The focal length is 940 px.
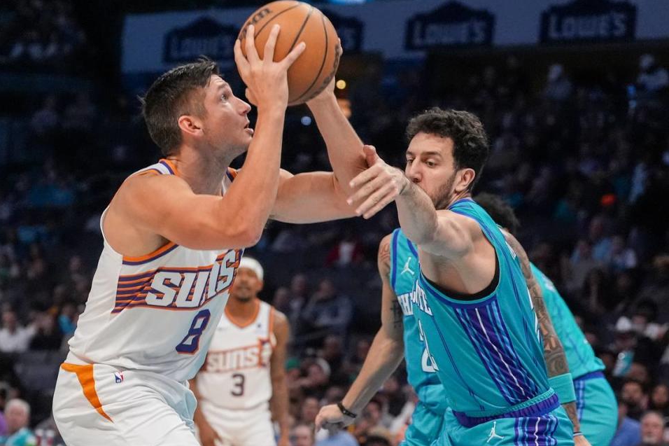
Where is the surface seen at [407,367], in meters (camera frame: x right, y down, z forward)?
(0.38, 0.74, 4.81)

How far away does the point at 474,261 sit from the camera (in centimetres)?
348

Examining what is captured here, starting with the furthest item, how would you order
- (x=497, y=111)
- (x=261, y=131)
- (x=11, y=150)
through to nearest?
(x=11, y=150), (x=497, y=111), (x=261, y=131)

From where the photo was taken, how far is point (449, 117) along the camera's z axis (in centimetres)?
396

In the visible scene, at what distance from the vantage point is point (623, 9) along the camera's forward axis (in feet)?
47.0

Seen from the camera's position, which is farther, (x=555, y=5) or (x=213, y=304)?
(x=555, y=5)

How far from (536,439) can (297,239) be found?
11106mm

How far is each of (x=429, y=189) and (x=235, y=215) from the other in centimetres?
109

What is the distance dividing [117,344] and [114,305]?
0.49 ft

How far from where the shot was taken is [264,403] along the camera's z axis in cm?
750

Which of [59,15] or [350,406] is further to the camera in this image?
[59,15]

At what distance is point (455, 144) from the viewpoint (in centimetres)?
395

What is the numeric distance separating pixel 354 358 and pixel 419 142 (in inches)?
282

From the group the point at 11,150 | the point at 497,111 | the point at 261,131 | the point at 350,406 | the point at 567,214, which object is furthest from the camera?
the point at 11,150

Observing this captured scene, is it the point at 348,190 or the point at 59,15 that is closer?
the point at 348,190

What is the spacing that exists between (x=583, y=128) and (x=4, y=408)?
871 cm

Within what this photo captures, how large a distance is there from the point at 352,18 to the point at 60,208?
667cm

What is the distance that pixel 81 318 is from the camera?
3.66 metres

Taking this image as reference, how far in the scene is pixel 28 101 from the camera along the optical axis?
20681mm

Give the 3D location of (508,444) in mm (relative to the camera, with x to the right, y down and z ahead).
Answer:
(676, 863, 3645)

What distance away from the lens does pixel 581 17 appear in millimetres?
14767

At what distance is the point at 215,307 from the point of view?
369 centimetres

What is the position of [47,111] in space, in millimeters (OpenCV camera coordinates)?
(-6087, -2364, 19901)
